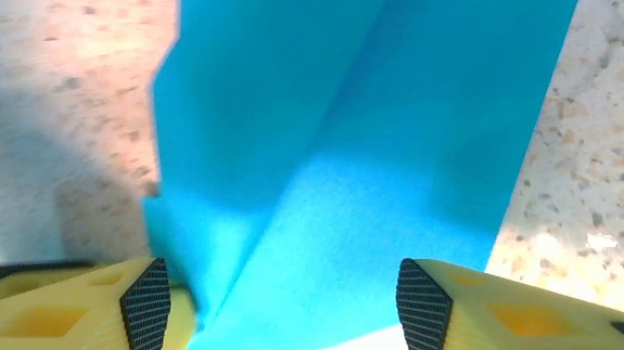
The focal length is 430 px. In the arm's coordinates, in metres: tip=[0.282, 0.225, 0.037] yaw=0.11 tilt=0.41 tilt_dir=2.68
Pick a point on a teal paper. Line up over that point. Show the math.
Teal paper: pixel (347, 98)
Going straight down, the gripper lands at: (322, 216)
Offset right in the picture ≈ 0.007 m
Offset up in the picture ≈ 0.035 m
Picture right, in the arm's axes = (cos(yaw), sin(yaw)) = (cos(0.11), sin(0.11)) = (0.994, 0.110)
Picture up, in the arm's axes = (-sin(yaw), cos(yaw)) = (-0.110, 0.994)
Move = offset right × picture right + offset up × picture up = 0.007 × (0.994, 0.110) + 0.035 × (-0.110, 0.994) = (0.003, 0.036) m
New position = tip + move = (0.282, 0.225) + (0.003, 0.036) = (0.285, 0.261) m
Distance to move = √(0.003² + 0.036²) = 0.036 m
Lined up already (within 0.02 m)? 0.036 ≥ 0.02, so no
